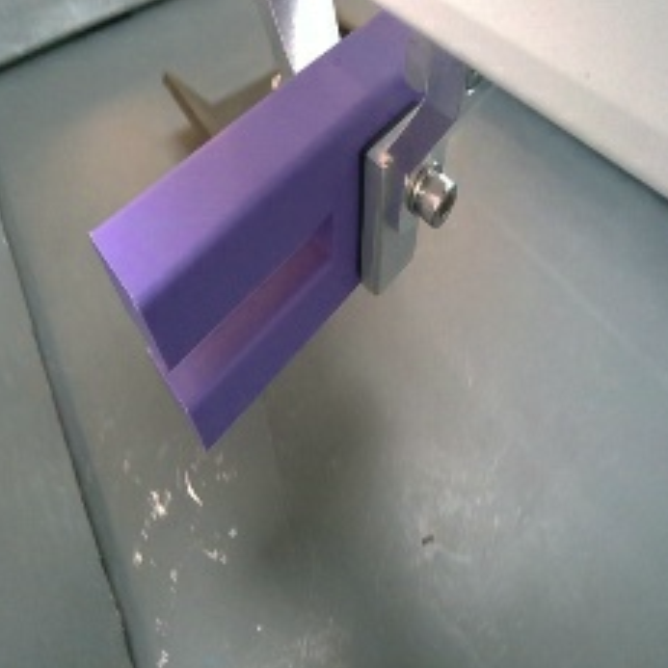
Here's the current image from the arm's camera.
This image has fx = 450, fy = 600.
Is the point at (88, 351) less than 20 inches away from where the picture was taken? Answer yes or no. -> Yes.
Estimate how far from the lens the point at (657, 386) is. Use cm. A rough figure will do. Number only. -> 22
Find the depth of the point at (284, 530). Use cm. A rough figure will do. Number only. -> 20
